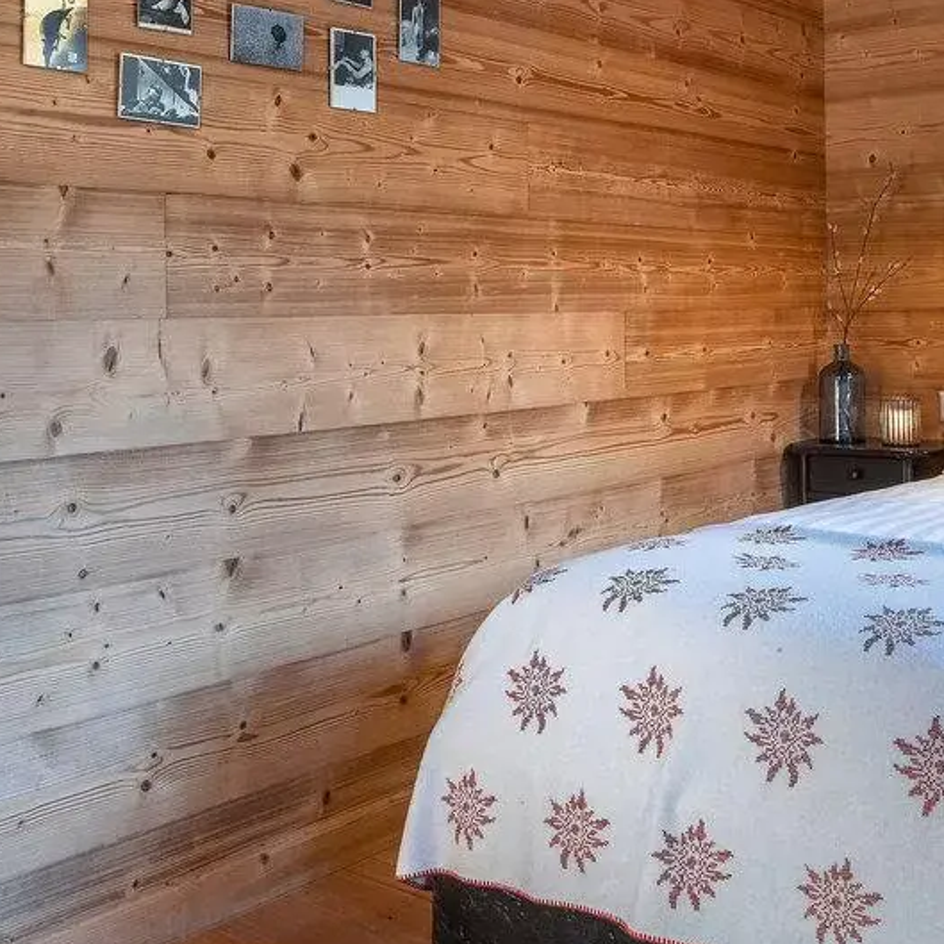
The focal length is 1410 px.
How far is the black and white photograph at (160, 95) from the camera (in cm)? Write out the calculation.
Opposite edges: (117, 90), (202, 90)
Actual span ≈ 15.5 cm
Span in the image = 202 - 117 = 85 px
Distance from the camera = focal length · actual span / span in the image = 1410 · 15.5 / 85 = 257.1 cm
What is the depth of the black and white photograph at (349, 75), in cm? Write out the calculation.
Opposite edges: (354, 30), (352, 111)
Actual span ≈ 17.1 cm
Span in the image = √((354 - 352)² + (111 - 30)²) = 81 px
Distance from the camera = focal length · actual span / span in the image = 1410 · 17.1 / 81 = 297.7 cm
